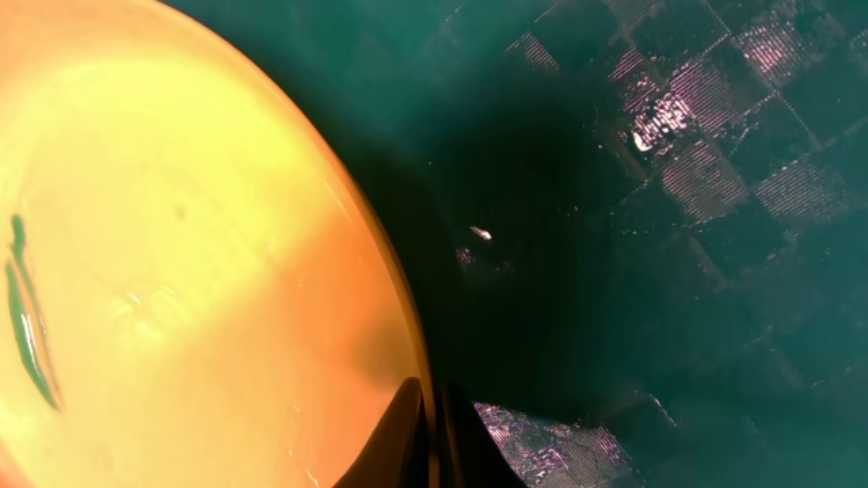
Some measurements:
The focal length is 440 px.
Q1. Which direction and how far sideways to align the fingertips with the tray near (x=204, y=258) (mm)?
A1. 58 millimetres to the left

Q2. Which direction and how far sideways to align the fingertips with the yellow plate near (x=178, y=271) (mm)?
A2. 67 millimetres to the left

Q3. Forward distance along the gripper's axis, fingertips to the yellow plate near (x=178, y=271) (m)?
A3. 0.030 metres

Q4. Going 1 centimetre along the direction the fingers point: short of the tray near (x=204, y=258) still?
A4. yep

